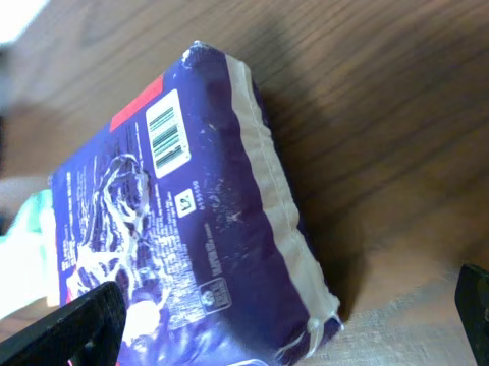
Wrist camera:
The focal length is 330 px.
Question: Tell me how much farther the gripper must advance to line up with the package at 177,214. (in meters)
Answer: Approximately 0.031 m.

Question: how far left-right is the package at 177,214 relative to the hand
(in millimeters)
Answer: Estimate: 37 mm left.

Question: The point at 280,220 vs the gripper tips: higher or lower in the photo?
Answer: In the photo, the point at 280,220 appears higher than the gripper tips.

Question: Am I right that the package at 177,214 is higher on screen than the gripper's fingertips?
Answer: Yes.

